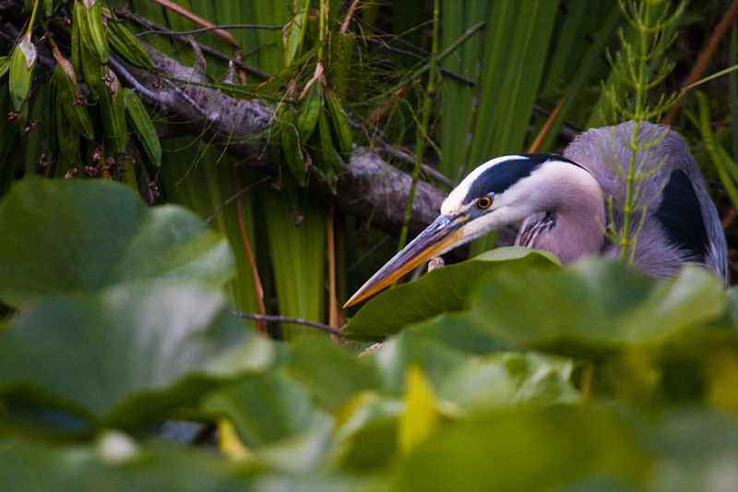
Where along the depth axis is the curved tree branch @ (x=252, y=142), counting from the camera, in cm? 93.3
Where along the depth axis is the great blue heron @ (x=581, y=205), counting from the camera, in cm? 98.8
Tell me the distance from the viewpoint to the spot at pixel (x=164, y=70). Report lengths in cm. 92.3
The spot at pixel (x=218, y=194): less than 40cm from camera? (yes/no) no
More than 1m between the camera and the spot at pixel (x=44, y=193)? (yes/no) no
